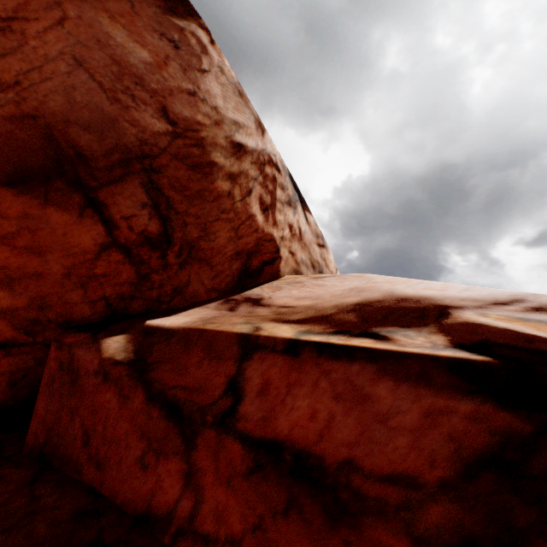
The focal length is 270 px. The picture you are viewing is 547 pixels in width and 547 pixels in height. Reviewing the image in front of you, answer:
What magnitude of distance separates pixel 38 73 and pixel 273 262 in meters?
5.80

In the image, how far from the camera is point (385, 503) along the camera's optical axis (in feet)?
7.11

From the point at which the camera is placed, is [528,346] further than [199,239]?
No

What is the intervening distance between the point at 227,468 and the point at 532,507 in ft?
8.13

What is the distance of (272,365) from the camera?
11.1 feet

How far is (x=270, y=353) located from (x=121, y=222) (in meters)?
3.93

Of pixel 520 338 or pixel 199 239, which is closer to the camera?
pixel 520 338

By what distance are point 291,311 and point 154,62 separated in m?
5.93

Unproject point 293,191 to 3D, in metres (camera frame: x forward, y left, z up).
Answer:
(8.70, -0.64, 2.62)

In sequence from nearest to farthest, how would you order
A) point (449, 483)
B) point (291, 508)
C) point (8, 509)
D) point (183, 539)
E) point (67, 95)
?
point (449, 483), point (291, 508), point (183, 539), point (8, 509), point (67, 95)

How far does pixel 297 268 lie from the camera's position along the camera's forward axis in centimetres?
798

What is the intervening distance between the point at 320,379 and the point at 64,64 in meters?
6.85

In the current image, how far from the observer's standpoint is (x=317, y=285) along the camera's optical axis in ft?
20.7

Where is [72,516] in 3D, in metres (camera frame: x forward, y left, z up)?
(2.94, 2.16, -2.61)

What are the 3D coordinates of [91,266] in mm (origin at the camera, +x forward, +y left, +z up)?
(5309, 3525, 141)

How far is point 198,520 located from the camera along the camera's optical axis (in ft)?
8.76

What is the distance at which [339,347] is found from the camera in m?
3.11

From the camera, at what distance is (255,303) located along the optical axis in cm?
574

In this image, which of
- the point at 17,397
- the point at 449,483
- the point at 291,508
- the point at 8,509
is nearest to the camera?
the point at 449,483

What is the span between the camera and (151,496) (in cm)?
300

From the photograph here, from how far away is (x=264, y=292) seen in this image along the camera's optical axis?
6.35m

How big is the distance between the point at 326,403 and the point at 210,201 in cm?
491

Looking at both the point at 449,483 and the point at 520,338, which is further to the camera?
the point at 520,338
